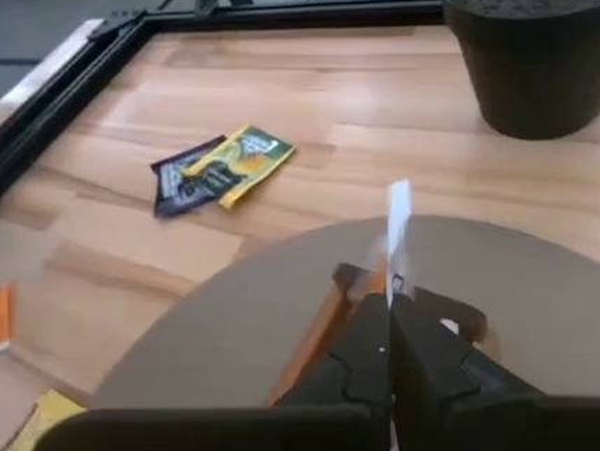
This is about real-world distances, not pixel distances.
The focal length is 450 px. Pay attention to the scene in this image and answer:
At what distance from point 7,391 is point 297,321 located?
21.2 centimetres

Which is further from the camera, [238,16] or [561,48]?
[238,16]

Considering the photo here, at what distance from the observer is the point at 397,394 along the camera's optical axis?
84 millimetres

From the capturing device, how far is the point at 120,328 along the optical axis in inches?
12.67

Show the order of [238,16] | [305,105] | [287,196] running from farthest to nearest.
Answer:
[238,16] > [305,105] > [287,196]

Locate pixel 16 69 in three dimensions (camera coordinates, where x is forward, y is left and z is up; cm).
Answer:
(296.6, 173.3, 95.6)

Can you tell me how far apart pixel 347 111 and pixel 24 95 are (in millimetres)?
453

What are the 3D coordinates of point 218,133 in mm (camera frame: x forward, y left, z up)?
(420, 72, 82)

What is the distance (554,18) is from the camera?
20.6 centimetres

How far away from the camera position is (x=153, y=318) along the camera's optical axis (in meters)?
0.317

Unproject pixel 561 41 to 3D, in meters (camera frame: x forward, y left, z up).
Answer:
(0.214, -0.130, 0.091)

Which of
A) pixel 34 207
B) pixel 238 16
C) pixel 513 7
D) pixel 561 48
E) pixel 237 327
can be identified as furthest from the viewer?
pixel 238 16

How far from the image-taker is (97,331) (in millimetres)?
328

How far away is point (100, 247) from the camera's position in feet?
1.256

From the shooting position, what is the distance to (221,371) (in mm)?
271

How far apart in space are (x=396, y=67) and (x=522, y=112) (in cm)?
14.4

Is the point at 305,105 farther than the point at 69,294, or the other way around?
the point at 305,105

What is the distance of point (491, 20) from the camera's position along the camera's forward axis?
0.227 m

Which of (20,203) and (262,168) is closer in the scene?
(262,168)

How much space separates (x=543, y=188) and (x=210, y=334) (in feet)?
0.741

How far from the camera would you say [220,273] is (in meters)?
0.317

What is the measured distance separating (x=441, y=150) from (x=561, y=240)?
105 millimetres

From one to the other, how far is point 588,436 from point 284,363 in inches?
9.34
